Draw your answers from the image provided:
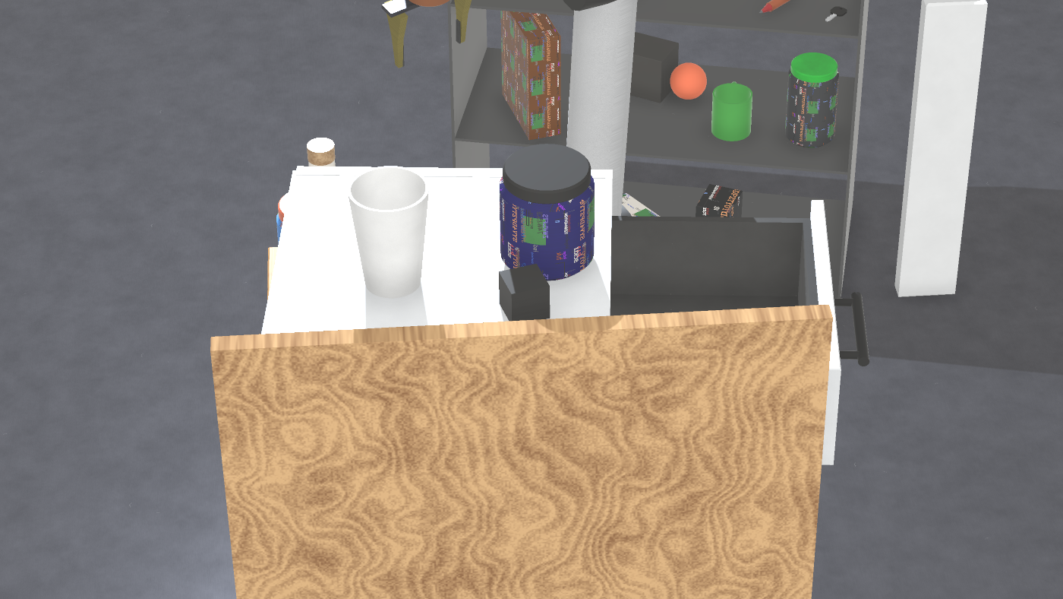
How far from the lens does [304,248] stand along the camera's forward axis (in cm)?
243.3

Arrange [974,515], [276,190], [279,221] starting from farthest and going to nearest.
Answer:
[276,190], [974,515], [279,221]

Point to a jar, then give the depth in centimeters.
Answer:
(547,210), 233.4 centimeters

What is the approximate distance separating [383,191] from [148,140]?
9.109ft

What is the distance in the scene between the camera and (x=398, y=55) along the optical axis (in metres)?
3.258

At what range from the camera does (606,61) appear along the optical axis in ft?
9.027

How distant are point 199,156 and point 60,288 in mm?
482

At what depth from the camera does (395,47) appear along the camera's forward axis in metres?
3.253

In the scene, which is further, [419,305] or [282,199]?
[282,199]

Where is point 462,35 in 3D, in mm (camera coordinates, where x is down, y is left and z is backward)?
(-341, 89, -3305)

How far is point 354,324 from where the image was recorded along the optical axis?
2.336m

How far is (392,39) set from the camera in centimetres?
324.9

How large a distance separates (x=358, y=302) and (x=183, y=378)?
7.029 ft

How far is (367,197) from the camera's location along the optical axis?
236.0 centimetres

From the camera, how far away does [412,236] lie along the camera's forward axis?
7.637 feet

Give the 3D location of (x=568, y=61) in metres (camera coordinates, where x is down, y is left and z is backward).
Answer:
(-0.443, -0.069, -4.755)

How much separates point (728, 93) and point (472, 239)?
217.0 centimetres

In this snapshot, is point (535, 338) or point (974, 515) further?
point (974, 515)
